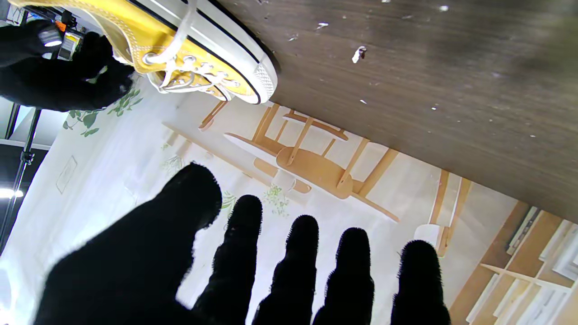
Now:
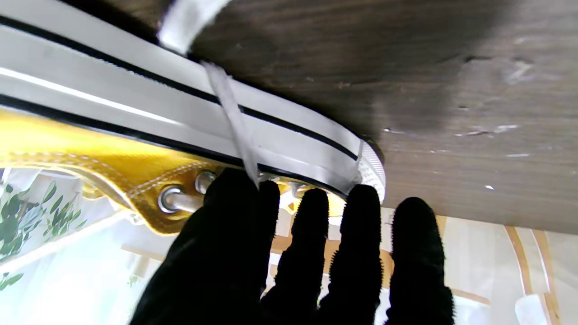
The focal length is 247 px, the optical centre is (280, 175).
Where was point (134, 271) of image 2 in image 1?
[167, 140]
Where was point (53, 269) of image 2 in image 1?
[118, 128]
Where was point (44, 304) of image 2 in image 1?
[110, 150]
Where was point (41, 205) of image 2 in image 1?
hidden
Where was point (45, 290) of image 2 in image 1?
[111, 141]
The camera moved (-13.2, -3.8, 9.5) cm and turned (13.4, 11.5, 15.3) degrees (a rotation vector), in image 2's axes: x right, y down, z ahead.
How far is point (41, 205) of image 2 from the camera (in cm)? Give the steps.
In image 1: hidden, so can't triangulate
Estimated depth ≈ 66.0 cm
